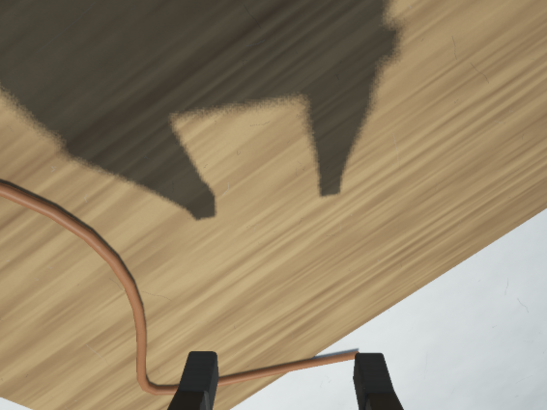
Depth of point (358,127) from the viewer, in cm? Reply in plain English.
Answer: Roughly 19.1 cm from the viewpoint.
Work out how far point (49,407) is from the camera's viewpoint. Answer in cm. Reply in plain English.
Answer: About 24.0 cm from the camera.
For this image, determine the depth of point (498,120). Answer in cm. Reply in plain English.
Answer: It's 20.9 cm away.
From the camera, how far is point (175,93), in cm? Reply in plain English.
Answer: Roughly 16.3 cm.
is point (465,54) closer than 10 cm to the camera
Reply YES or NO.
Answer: NO
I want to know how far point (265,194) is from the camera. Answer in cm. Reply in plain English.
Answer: It's 19.8 cm away.
